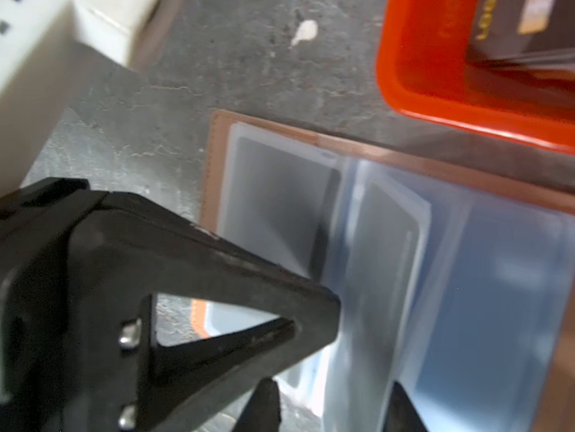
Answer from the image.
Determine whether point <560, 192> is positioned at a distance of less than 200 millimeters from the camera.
yes
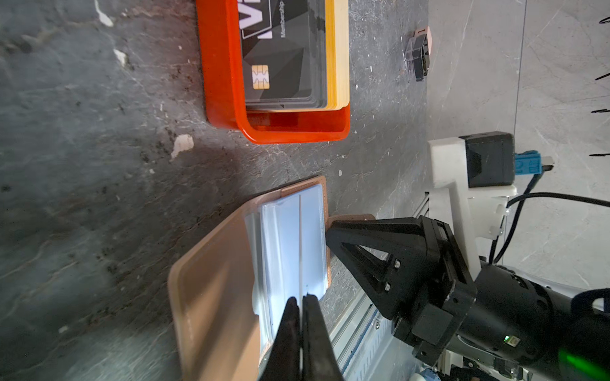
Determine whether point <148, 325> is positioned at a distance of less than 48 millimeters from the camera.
no
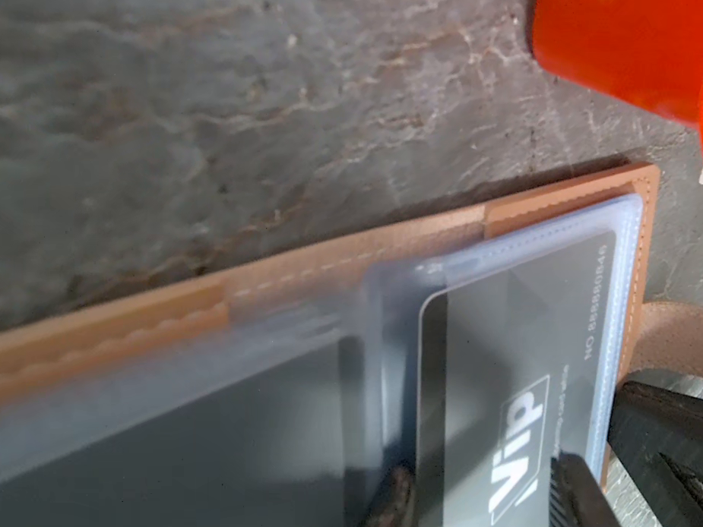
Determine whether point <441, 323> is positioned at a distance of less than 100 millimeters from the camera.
yes
